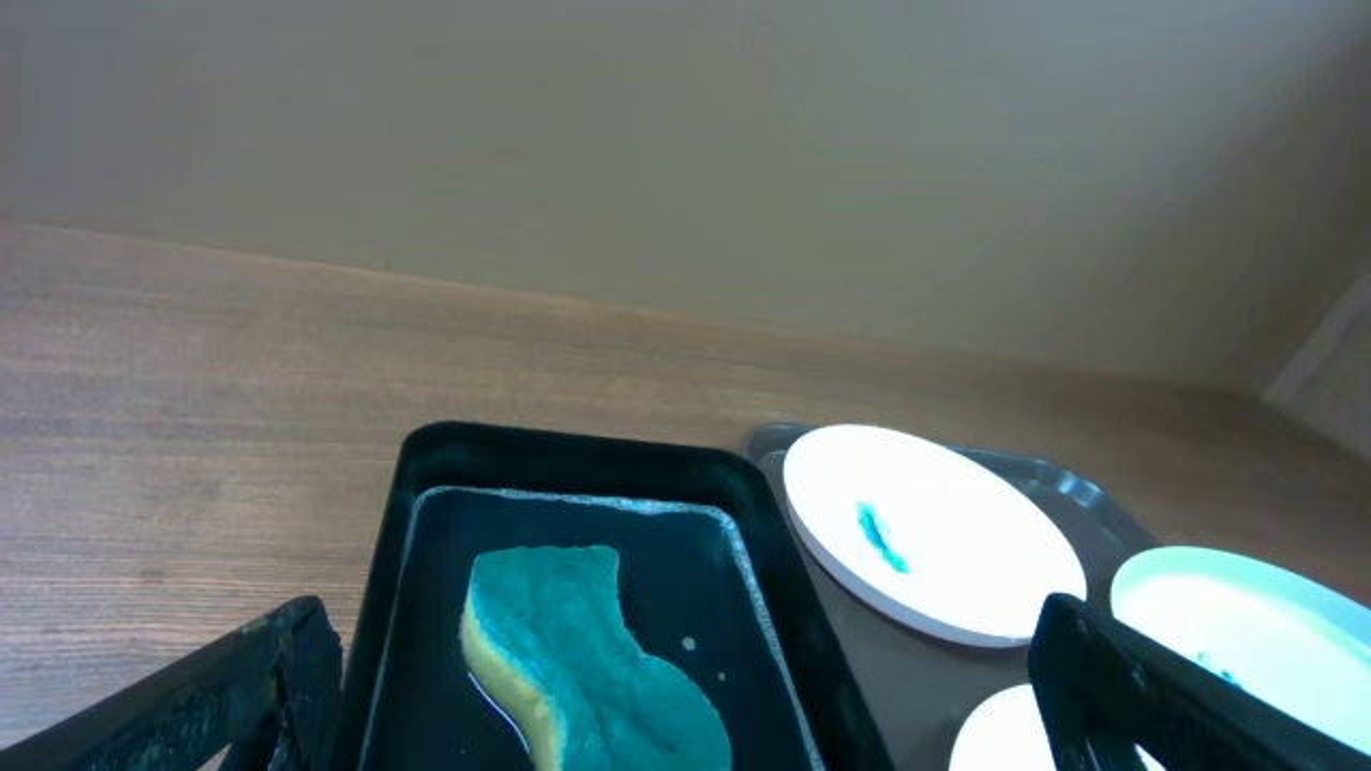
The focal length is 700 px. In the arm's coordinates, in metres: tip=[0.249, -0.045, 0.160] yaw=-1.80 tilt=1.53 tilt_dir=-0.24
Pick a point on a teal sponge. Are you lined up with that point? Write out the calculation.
Teal sponge: pixel (607, 707)
Spot straight below the gripper: below the picture
Error right in the picture: about 0.008 m
Error up in the picture: about 0.091 m
Picture right, in the arm's axes = (cos(yaw), sin(yaw)) = (cos(-1.80), sin(-1.80)) = (-0.227, -0.974)
Picture up, in the arm's axes = (-sin(yaw), cos(yaw)) = (0.974, -0.227)
Move = error right * picture right + error up * picture up = 0.008 * (-0.227, -0.974) + 0.091 * (0.974, -0.227) = (0.087, -0.028) m
New position = tip + move = (0.249, -0.045) + (0.087, -0.028) = (0.336, -0.073) m
Distance to move = sqrt(0.087^2 + (-0.028)^2) = 0.091 m
Lined up (within 0.02 m)? 0.091 >= 0.02, so no
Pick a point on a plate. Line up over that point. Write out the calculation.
Plate: pixel (922, 532)
Spot straight below the gripper: below the picture
Error right in the picture: about 0.193 m
Error up in the picture: about 0.268 m
Picture right, in the arm's axes = (cos(yaw), sin(yaw)) = (cos(-1.80), sin(-1.80)) = (-0.227, -0.974)
Picture up, in the arm's axes = (-sin(yaw), cos(yaw)) = (0.974, -0.227)
Move = error right * picture right + error up * picture up = 0.193 * (-0.227, -0.974) + 0.268 * (0.974, -0.227) = (0.217, -0.249) m
New position = tip + move = (0.249, -0.045) + (0.217, -0.249) = (0.466, -0.294) m
Distance to move = sqrt(0.217^2 + (-0.249)^2) = 0.330 m
Lined up before moving (within 0.02 m)? 0.330 >= 0.02, so no
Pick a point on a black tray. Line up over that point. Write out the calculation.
Black tray: pixel (455, 452)
Spot straight below the gripper: below the picture
Error right in the picture: about -0.083 m
Error up in the picture: about 0.225 m
Picture right, in the arm's axes = (cos(yaw), sin(yaw)) = (cos(-1.80), sin(-1.80)) = (-0.227, -0.974)
Picture up, in the arm's axes = (-sin(yaw), cos(yaw)) = (0.974, -0.227)
Move = error right * picture right + error up * picture up = -0.083 * (-0.227, -0.974) + 0.225 * (0.974, -0.227) = (0.238, 0.030) m
New position = tip + move = (0.249, -0.045) + (0.238, 0.030) = (0.487, -0.015) m
Distance to move = sqrt(0.238^2 + 0.030^2) = 0.240 m
Lined up before moving (within 0.02 m)? 0.240 >= 0.02, so no
